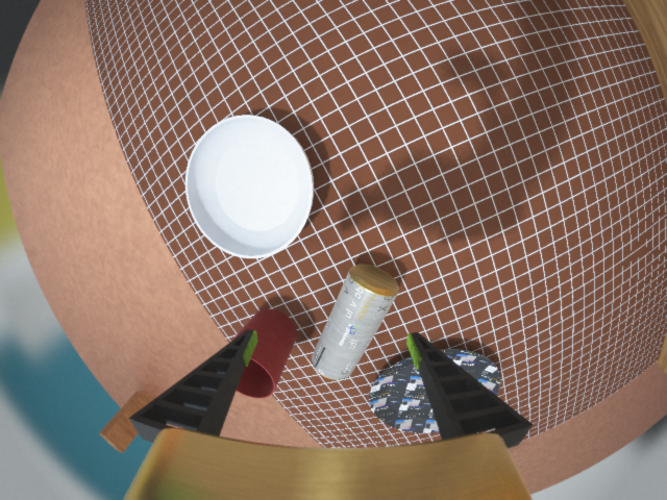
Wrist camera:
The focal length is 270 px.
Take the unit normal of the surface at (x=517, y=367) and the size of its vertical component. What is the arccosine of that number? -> roughly 0 degrees
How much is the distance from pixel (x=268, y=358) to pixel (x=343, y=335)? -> roughly 81 mm
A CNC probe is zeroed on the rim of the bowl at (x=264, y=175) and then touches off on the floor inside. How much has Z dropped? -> roughly 29 mm
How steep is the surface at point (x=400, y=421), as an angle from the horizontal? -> roughly 29 degrees
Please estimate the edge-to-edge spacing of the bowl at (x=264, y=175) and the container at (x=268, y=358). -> roughly 82 mm
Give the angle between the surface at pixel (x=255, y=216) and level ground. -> roughly 0 degrees
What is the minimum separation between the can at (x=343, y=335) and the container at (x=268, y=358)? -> roughly 26 mm
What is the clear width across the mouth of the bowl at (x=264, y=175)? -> roughly 137 mm
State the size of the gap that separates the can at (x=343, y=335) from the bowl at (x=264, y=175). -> roughly 60 mm
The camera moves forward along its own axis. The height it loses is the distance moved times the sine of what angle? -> roughly 67 degrees
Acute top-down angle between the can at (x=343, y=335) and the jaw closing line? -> roughly 71 degrees
